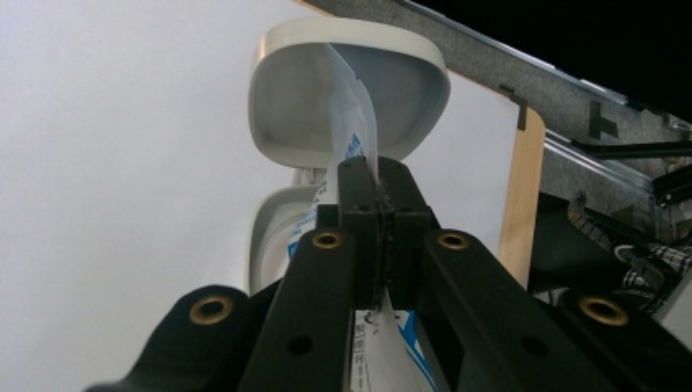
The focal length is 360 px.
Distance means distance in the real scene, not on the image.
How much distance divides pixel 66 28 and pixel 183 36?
0.089m

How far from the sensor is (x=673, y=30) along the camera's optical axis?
1043mm

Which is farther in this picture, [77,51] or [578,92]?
[578,92]

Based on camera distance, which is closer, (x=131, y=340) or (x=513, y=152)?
(x=131, y=340)

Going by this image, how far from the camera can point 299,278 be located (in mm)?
66

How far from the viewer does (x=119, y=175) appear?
255 millimetres

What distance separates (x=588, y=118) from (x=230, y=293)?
1609mm

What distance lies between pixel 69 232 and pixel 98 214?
2.0 centimetres

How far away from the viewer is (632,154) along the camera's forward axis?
116.5 cm

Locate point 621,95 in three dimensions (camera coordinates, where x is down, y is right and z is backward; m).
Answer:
(-0.390, 1.067, -1.364)

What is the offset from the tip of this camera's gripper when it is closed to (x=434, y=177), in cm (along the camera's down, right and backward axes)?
(-1.9, 7.0, -20.9)

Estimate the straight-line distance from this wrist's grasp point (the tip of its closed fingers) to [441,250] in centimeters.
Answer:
3.9

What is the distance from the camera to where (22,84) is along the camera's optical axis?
0.867 feet

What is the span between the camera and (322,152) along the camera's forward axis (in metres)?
0.169

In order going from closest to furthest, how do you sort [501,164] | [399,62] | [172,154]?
[399,62] < [172,154] < [501,164]

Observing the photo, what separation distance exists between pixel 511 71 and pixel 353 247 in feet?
4.854

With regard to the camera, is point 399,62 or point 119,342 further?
point 119,342

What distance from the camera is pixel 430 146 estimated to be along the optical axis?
332 mm

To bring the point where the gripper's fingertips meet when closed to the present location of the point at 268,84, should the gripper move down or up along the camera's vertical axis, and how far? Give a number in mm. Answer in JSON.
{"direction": "up", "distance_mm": 42}

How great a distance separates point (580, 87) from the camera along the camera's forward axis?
1.393 meters

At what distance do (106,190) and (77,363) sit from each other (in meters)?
0.111

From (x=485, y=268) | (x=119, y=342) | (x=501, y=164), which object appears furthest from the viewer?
(x=501, y=164)

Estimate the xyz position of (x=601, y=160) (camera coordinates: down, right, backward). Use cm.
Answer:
(-12.4, 89.9, -123.8)

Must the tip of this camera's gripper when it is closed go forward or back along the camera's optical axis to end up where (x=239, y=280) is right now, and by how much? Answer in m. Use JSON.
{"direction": "forward", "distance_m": 0.134}

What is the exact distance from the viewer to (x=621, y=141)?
132.5 centimetres

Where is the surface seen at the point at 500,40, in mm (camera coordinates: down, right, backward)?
(-565, 558, -1274)
